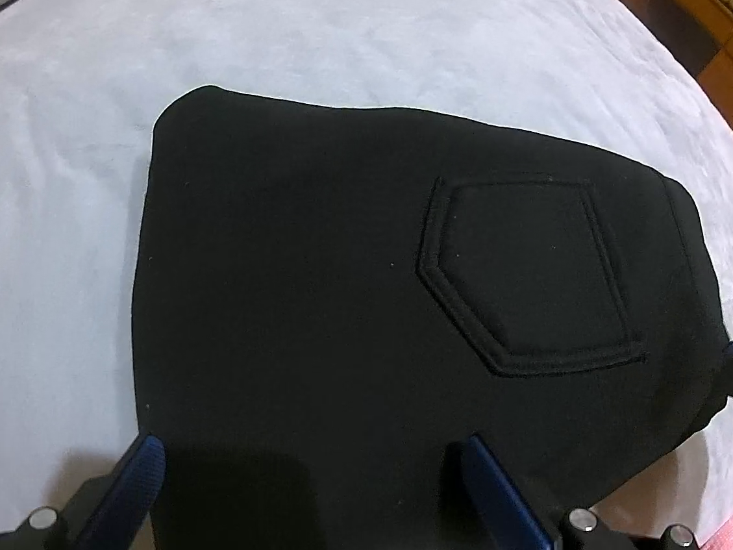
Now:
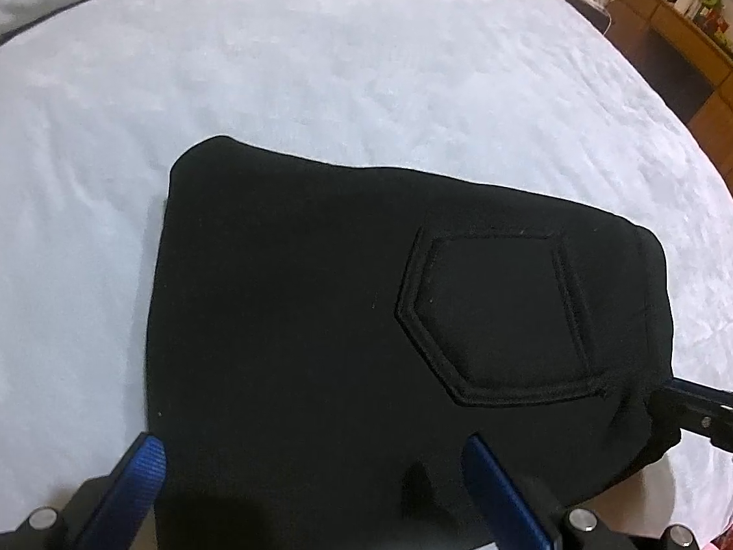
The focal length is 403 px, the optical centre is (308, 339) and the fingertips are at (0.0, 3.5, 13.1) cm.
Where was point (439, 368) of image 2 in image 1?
[471, 333]
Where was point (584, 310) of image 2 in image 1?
[621, 266]
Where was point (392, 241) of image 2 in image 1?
[404, 191]
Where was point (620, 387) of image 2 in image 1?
[662, 352]
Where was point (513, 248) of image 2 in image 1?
[545, 197]
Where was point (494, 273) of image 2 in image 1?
[526, 227]
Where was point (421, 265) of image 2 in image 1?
[442, 216]
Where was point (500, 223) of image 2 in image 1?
[525, 169]
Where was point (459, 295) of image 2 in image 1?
[488, 256]
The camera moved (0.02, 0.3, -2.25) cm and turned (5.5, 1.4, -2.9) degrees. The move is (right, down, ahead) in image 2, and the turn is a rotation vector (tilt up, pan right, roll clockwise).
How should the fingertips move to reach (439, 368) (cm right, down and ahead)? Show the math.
In image 1: (471, 333)
Lens distortion: too large to triangulate
Depth ≈ 14.0 cm
Right of the camera = (x - centre x) * depth / focal length = (439 - 308) * 14.0 / 403 = 4.6 cm
Down from the camera = (y - centre y) * depth / focal length = (368 - 339) * 14.0 / 403 = 1.0 cm
Offset = (right, down, depth) - fingertips = (4.6, 1.0, 14.0) - (0.0, 3.5, 13.1) = (4.6, -2.5, 0.9) cm
Between the fingers? no
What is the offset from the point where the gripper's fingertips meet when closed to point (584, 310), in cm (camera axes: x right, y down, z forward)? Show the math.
In image 1: (621, 266)
Lens distortion: too large to triangulate
Depth ≈ 15.7 cm
Right of the camera ≈ 13.0 cm
Down from the camera ≈ -1.4 cm
Offset = (right, down, depth) - fingertips = (13.0, -1.4, 15.7) - (0.0, 3.5, 13.1) = (13.0, -4.9, 2.6) cm
Between the fingers? no
